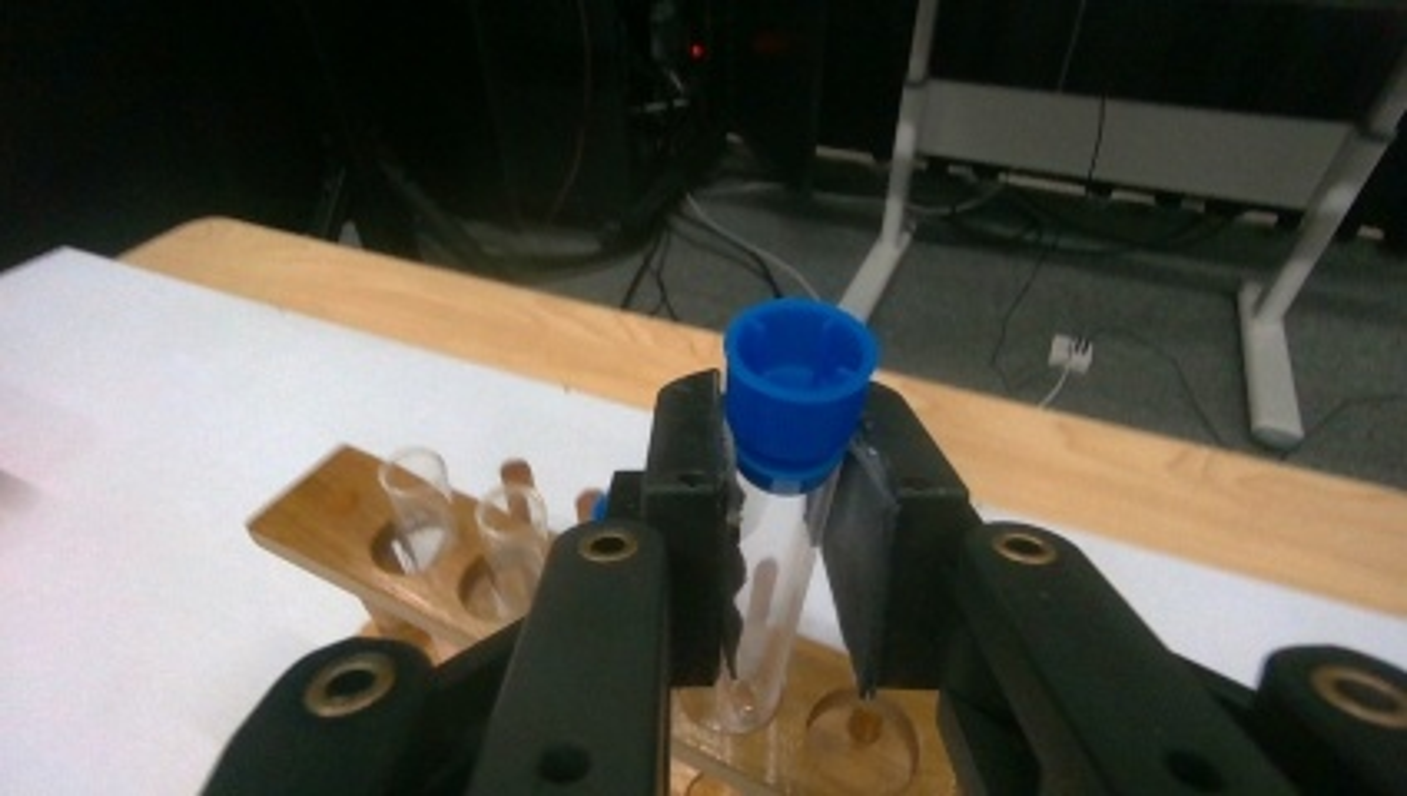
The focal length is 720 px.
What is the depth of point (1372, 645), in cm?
25.2
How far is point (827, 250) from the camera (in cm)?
172.8
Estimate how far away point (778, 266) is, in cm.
168.0
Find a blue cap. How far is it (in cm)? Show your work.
Location: (798, 349)
Endpoints: (801, 300), (801, 489)
Span in pixels = 489 - 300 = 189 px
True span: about 2.2 cm
Distance from the camera = focal length * true span / span in pixels = 720 * 2.2 / 189 = 8.4 cm
